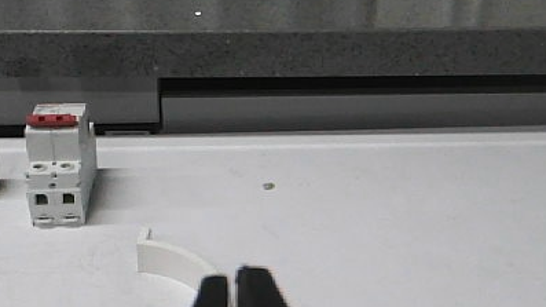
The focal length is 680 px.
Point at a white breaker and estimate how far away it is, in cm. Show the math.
Pixel: (59, 131)
Edge pixels: (60, 103), (60, 225)
Size in pixels = 225 - 103 = 122 px
True size: about 8.1 cm
Distance = focal length * true size / size in pixels = 680 * 8.1 / 122 = 45.1 cm
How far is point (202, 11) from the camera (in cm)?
57.1
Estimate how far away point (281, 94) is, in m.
0.565
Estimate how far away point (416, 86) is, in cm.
57.6
